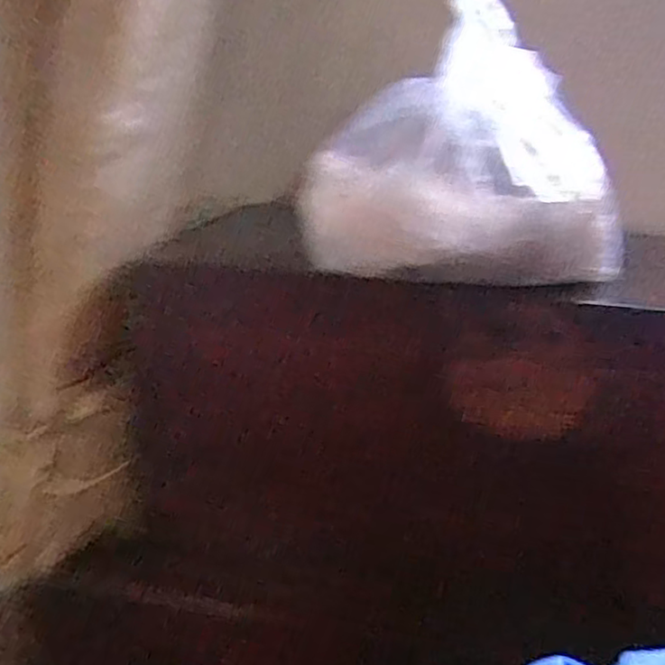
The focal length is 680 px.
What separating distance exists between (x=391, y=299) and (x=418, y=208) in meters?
0.097

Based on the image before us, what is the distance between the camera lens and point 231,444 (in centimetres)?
76.8

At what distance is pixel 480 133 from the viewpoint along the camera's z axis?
2.022 feet

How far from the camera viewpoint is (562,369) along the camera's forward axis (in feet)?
2.232

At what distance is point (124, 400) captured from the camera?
0.741 metres

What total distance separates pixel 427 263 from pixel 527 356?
0.488 feet

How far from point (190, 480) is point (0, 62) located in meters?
0.473

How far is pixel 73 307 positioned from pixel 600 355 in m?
0.535

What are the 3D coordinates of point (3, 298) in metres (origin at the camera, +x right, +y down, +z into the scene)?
(-0.337, -0.035, 0.713)

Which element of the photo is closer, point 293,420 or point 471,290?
point 471,290

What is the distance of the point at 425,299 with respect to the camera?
65.9cm

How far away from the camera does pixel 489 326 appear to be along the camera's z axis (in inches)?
26.10

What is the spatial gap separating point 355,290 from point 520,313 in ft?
0.527

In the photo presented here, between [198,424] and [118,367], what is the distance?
0.105 metres

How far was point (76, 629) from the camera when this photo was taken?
2.512 ft

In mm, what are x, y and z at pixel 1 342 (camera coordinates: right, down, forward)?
(-336, 10, 708)

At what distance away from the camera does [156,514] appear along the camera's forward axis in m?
0.774

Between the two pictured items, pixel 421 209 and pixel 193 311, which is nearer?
pixel 421 209

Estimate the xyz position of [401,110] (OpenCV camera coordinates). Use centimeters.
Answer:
(6.9, -22.3, 68.0)

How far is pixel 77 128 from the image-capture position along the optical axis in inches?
27.61
